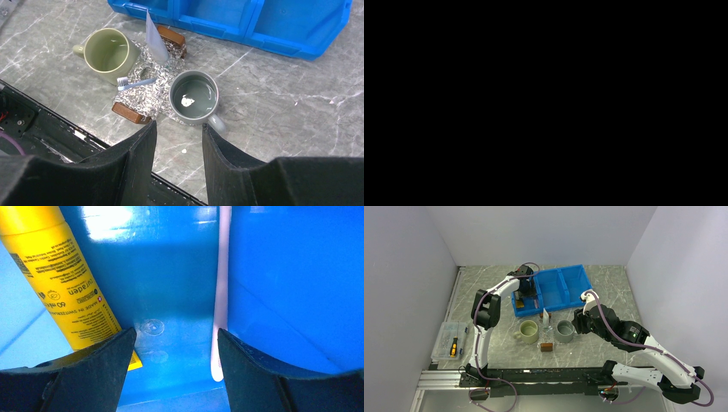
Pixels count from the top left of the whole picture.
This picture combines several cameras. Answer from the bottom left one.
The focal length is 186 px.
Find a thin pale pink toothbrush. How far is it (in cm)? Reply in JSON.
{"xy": [221, 291], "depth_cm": 14.2}
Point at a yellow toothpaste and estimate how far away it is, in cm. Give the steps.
Location: (64, 279)
Edges: (31, 284), (83, 255)
Size in the image = sqrt((83 - 31)**2 + (284 - 255)**2) = 60 px
Real size ~ 3.2 cm
Distance from the camera = focal length * real size / size in the image = 186 * 3.2 / 60 = 9.9 cm
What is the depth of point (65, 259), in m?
0.10
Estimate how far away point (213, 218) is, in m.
0.12
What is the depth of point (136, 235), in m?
0.12
